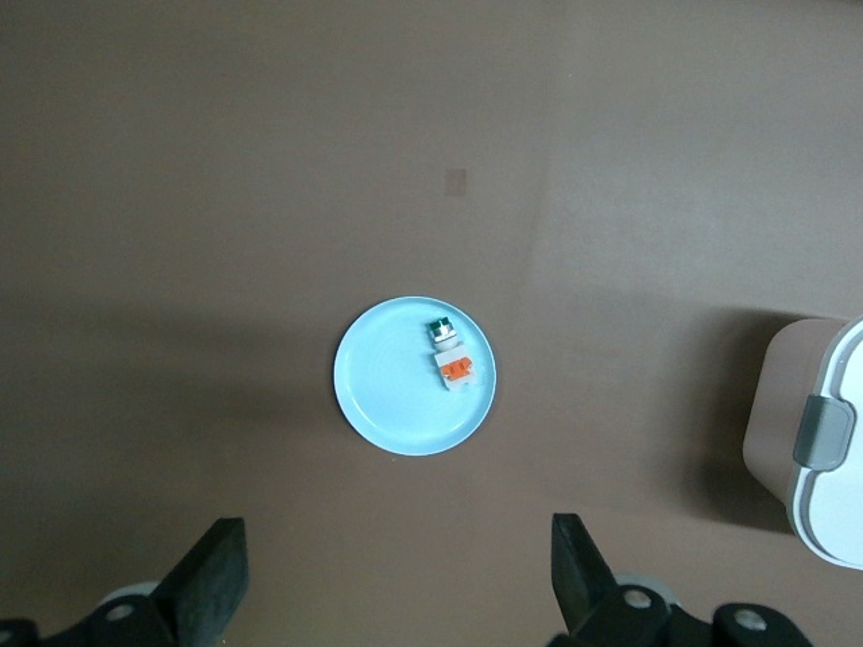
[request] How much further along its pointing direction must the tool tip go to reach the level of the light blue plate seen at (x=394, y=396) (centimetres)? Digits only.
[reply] 44.2
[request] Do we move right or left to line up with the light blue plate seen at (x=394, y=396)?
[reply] left
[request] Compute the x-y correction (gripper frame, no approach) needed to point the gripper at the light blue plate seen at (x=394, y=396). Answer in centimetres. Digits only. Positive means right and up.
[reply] -4.0, -5.6
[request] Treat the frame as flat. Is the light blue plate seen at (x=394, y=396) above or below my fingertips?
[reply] above
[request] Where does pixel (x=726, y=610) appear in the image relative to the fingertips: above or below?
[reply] below
